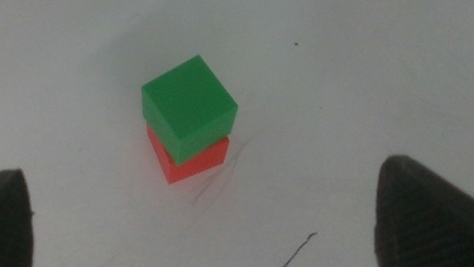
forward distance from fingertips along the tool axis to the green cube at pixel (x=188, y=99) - 11 inches.
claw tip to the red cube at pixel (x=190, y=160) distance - 13 inches.
